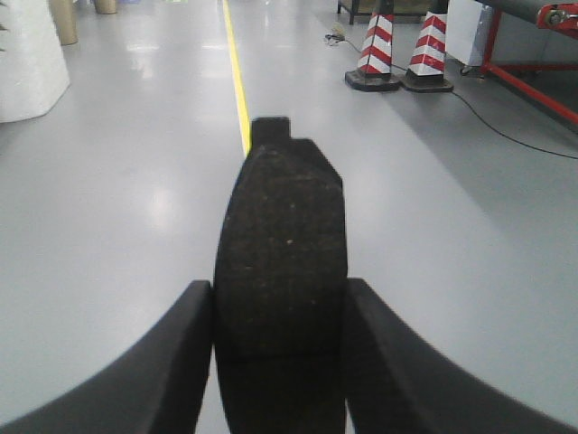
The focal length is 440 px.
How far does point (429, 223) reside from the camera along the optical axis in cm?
187.5

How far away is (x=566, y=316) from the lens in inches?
57.87

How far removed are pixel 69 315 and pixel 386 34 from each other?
2668 mm

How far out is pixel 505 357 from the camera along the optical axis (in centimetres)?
133.5

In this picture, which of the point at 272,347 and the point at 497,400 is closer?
the point at 497,400

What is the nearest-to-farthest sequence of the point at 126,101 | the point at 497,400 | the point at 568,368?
the point at 497,400, the point at 568,368, the point at 126,101

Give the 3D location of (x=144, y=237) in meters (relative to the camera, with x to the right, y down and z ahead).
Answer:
(-0.518, 0.154, 1.730)

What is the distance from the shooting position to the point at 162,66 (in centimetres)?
351.4

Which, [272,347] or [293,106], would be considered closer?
[272,347]

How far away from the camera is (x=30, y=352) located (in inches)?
50.86

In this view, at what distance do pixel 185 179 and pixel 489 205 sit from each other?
4.542 ft

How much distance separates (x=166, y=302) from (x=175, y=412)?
1445mm

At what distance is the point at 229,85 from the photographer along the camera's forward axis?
3180 mm

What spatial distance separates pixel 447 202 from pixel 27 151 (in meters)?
2.078

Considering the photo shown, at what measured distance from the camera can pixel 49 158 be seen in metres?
2.234

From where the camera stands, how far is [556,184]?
2156mm

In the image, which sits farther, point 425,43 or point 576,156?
point 425,43

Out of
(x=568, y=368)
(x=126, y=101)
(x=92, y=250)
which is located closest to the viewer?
(x=568, y=368)

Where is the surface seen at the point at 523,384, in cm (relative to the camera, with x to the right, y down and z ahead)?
(68.6, 52.5, 125.9)

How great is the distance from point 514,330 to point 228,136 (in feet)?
5.442

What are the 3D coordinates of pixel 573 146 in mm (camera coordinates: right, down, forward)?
(1644, -288, 2508)

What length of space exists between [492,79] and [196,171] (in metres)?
2.533

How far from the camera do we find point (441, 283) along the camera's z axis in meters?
1.582
